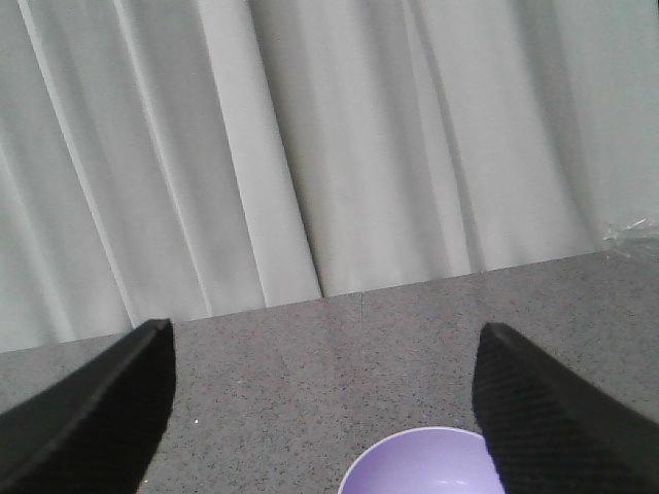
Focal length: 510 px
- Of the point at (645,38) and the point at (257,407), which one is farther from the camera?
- The point at (645,38)
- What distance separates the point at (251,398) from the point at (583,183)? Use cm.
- 55.8 cm
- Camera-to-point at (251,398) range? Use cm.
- 60.5 cm
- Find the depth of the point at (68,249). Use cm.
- 82.7 cm
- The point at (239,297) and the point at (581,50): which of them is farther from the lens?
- The point at (239,297)
